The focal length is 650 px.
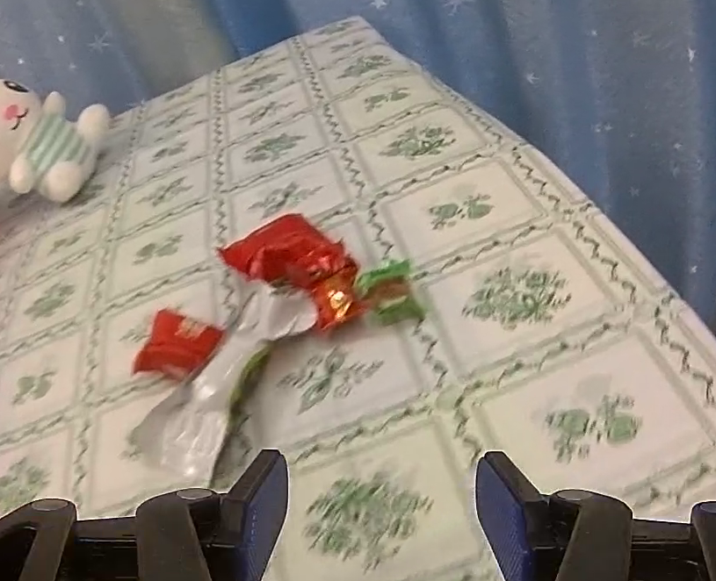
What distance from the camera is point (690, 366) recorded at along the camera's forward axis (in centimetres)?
25.9

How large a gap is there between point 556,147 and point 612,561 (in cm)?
90.1

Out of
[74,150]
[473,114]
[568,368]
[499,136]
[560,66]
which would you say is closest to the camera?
[568,368]

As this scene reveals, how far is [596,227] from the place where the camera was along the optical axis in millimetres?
344

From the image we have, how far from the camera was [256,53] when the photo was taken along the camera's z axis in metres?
0.761

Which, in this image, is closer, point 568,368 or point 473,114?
point 568,368

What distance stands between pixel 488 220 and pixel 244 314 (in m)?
0.150

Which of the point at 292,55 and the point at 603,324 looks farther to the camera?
the point at 292,55

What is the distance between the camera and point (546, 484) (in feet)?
0.805

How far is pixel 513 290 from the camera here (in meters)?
0.330

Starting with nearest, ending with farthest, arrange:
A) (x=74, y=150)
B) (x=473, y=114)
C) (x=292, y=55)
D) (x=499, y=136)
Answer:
(x=499, y=136)
(x=473, y=114)
(x=74, y=150)
(x=292, y=55)

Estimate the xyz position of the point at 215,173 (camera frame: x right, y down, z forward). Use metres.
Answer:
(-0.119, -0.098, 0.536)

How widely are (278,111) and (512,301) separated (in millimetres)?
351

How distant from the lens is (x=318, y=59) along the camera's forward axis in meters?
0.665

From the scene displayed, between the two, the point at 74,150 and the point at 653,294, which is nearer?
the point at 653,294

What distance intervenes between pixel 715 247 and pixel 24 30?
111.7 cm

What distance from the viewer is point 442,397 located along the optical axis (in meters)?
0.296

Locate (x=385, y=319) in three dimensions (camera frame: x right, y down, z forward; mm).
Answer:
(14, 15, 342)

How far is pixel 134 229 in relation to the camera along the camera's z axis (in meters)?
0.509

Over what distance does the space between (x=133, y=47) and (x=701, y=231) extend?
0.865 m

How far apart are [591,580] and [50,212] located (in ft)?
2.148

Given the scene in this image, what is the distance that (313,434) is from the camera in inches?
12.01

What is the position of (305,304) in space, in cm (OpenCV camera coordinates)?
(-2.9, 0.7, 35.9)
